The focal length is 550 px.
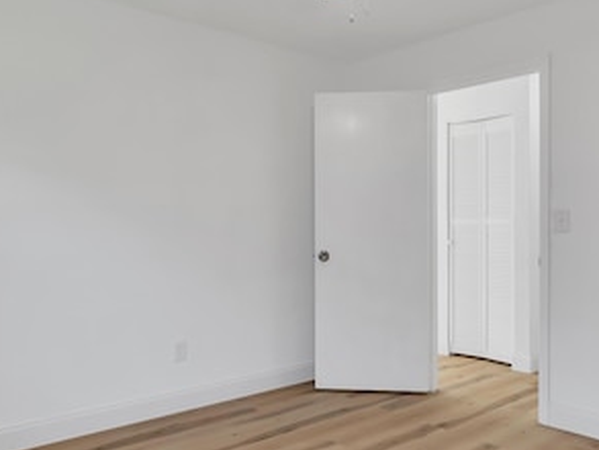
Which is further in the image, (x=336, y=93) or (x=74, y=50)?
(x=336, y=93)

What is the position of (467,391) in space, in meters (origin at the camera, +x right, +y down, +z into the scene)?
(1.18, 1.19, 3.93)

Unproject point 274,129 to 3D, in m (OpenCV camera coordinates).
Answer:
(-0.19, -0.70, 4.04)

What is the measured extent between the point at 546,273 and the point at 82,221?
2.73 metres

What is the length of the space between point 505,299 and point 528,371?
0.61m

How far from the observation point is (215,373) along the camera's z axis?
12.0 feet

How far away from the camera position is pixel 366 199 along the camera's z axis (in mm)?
3969

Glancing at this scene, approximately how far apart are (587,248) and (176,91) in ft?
8.63

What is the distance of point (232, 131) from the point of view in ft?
12.4

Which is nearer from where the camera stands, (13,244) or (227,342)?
(13,244)

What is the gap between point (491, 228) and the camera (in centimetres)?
487

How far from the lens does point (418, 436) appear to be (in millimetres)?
3069

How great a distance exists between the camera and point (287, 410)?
350 centimetres

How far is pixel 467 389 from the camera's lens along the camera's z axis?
3.98 m

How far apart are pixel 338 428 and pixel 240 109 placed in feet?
7.20

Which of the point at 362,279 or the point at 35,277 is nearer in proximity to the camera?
the point at 35,277

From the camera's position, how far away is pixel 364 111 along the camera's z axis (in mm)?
3965

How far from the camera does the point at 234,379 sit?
3729 millimetres

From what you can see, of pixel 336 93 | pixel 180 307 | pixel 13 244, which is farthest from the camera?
pixel 336 93

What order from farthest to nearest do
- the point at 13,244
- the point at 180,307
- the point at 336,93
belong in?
the point at 336,93 > the point at 180,307 > the point at 13,244

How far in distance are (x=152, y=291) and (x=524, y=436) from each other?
2312 mm

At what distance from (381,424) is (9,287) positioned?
2224mm

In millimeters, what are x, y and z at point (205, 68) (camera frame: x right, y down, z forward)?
(-635, -1040, 3644)
